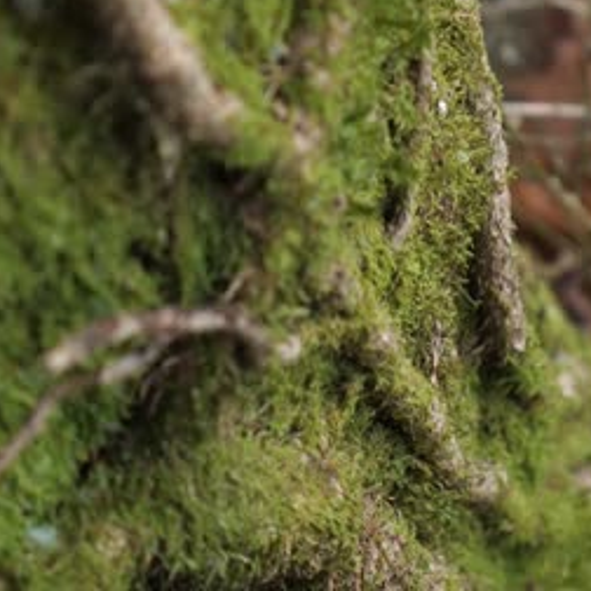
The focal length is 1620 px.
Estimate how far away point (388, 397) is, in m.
0.409
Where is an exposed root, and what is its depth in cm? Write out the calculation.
Pixel: (500, 235)
Edges: (488, 83), (510, 350)
Size in pixels = √((510 − 488)² + (350 − 83)²) = 268 px
Real size ≈ 7.3 cm
Distance from the camera = focal length × real size ÷ size in pixels = 1620 × 7.3 ÷ 268 = 44.1 cm
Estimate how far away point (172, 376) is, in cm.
37.0
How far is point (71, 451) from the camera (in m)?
0.370
